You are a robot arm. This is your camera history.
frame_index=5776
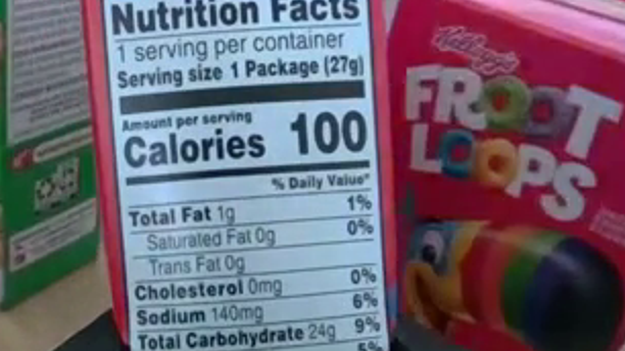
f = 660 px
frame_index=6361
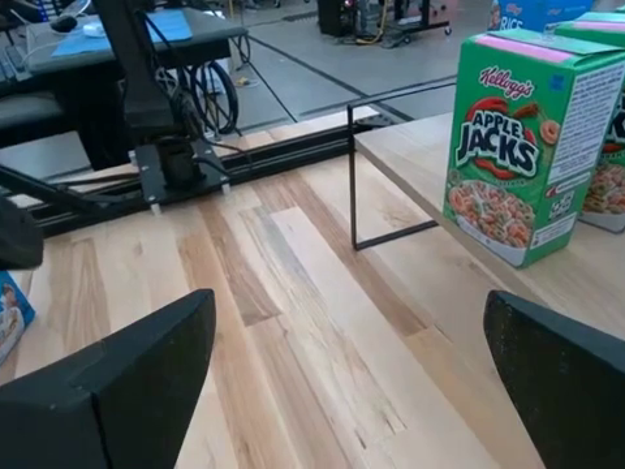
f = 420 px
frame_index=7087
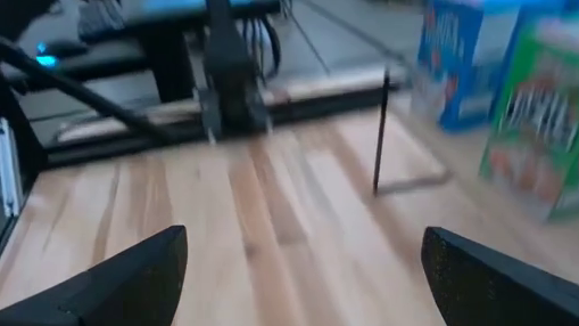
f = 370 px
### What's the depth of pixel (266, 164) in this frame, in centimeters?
Around 61.8 centimetres

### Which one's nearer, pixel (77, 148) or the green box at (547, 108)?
The green box at (547, 108)

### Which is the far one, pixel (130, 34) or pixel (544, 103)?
Pixel (130, 34)

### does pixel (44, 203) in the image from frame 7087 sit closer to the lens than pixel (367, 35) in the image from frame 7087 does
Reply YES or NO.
YES

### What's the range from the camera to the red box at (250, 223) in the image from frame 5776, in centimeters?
Around 9.1 centimetres

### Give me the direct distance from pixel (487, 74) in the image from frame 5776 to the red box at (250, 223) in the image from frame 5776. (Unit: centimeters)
Around 7.3 centimetres

